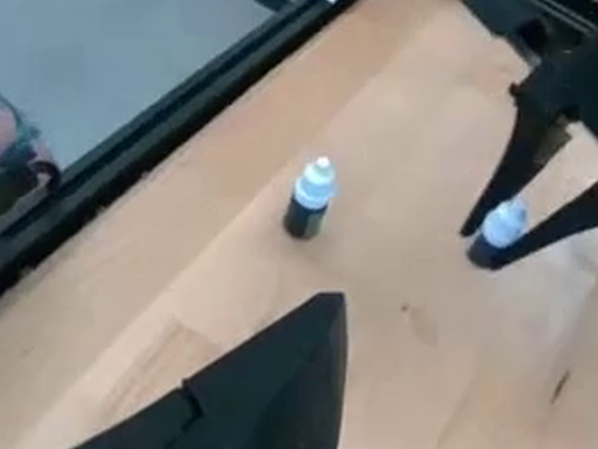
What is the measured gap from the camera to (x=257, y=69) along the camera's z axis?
46.7 centimetres

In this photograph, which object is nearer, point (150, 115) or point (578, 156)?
point (150, 115)

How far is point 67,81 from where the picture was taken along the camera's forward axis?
1611 millimetres

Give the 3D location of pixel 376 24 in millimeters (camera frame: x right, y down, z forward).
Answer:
(56, -142, 521)

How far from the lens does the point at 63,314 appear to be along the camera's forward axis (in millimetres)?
340

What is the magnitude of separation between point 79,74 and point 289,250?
1.36m

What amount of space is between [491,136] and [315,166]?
0.531 feet

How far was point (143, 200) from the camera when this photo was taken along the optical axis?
386 mm

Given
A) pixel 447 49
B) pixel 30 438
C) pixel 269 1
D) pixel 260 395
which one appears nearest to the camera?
pixel 260 395

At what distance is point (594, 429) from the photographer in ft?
1.15

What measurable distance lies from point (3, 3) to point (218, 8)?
0.46 meters

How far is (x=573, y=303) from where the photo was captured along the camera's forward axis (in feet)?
1.30

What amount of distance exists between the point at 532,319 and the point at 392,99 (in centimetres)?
17.1

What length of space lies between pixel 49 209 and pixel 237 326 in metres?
0.10

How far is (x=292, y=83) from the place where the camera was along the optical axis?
1.517 feet

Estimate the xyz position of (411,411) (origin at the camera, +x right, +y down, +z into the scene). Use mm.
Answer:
(52, 85, 339)

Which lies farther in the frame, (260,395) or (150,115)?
(150,115)

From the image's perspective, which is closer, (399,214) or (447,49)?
(399,214)

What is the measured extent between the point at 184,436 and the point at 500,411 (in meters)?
0.31

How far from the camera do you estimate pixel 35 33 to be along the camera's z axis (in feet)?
5.54

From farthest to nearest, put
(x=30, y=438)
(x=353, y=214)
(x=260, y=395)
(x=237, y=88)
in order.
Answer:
(x=237, y=88)
(x=353, y=214)
(x=30, y=438)
(x=260, y=395)

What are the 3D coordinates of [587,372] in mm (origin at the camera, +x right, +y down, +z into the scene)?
(150, 78, 370)

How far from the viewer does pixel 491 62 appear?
0.52m
